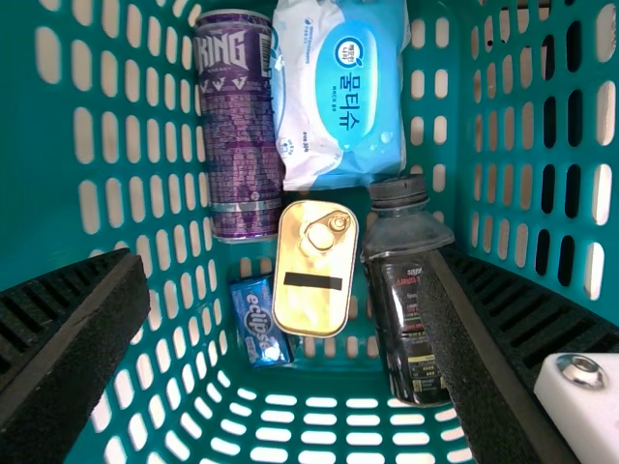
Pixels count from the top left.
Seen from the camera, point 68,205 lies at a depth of 172 mm.
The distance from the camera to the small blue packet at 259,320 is 315 mm.
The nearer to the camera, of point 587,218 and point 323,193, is point 587,218.
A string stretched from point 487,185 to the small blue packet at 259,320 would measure 205 mm.
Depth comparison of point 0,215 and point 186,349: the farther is point 186,349.
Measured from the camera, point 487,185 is 259 mm away.
